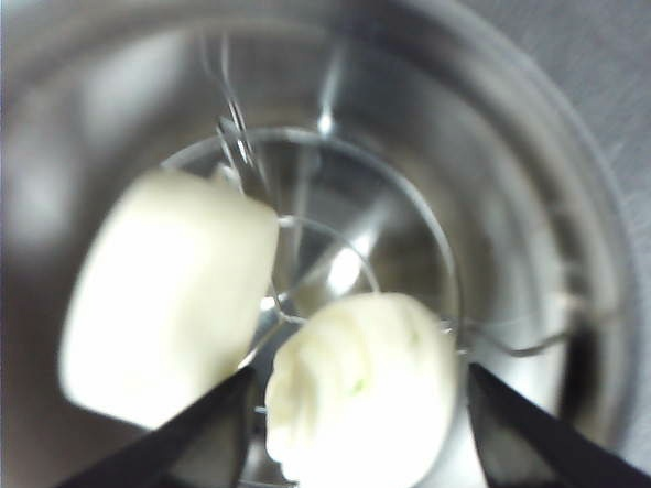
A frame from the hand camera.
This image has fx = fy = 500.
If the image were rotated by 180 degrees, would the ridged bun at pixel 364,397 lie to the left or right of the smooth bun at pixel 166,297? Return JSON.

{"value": "left"}

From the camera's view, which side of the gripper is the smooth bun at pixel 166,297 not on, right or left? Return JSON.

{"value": "right"}

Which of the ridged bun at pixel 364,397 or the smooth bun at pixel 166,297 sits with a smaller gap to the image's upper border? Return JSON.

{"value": "the smooth bun"}

